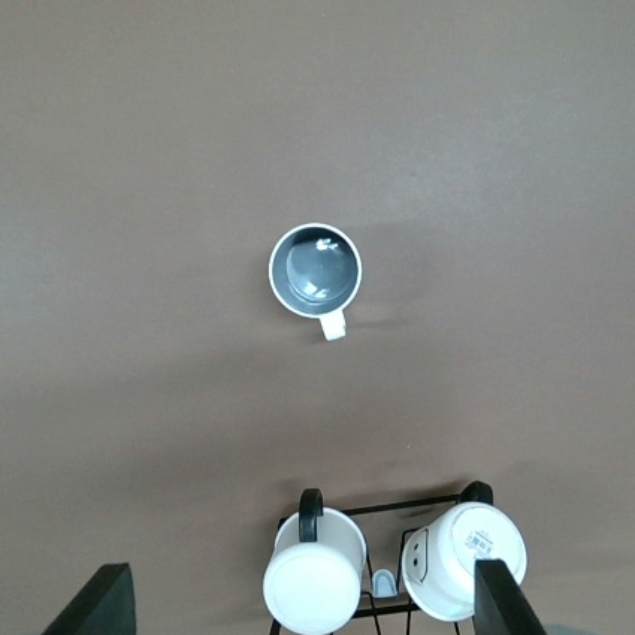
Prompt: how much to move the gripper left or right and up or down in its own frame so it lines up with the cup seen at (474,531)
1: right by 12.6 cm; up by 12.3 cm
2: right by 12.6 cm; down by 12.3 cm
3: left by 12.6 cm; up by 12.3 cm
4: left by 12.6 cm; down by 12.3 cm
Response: 2

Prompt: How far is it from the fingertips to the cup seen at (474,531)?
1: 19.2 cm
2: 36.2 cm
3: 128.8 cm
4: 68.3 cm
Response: 2

